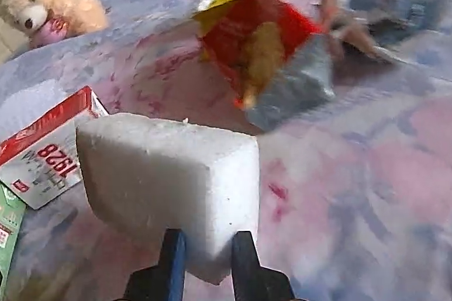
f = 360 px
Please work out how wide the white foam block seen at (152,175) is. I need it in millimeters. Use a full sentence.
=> In reality, the white foam block seen at (152,175) is 48 millimeters wide.
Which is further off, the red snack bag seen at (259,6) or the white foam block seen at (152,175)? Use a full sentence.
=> As for the red snack bag seen at (259,6) and the white foam block seen at (152,175), the farther away is the red snack bag.
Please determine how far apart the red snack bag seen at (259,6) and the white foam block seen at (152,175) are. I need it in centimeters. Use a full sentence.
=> The distance from the red snack bag seen at (259,6) to the white foam block seen at (152,175) is 11.2 centimeters.
